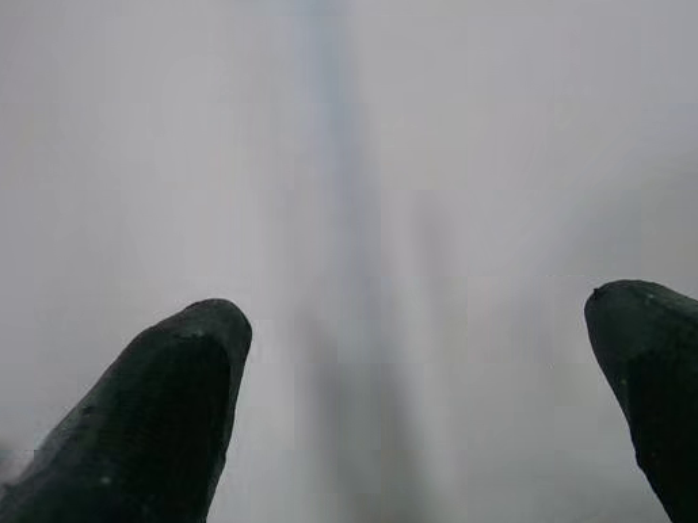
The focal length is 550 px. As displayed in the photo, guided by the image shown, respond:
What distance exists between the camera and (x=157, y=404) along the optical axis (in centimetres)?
7.0

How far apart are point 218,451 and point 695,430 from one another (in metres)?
0.064

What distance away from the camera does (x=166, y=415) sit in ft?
0.229

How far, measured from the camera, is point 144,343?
0.079m

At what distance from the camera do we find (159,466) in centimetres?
6.6

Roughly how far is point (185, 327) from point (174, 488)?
0.024 metres

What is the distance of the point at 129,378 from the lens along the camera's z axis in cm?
7.2

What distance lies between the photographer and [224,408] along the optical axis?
0.084 meters

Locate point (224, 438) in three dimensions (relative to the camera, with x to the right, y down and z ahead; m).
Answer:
(-0.019, 0.027, 0.084)

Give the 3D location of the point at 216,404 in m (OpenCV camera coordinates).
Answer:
(-0.019, 0.020, 0.081)

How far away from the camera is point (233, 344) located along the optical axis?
0.298 feet

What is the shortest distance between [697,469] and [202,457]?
6.4 cm

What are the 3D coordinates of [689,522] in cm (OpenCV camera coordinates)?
(4.4, 3.4, 6.8)

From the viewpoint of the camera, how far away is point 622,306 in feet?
0.285

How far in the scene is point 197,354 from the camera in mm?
80
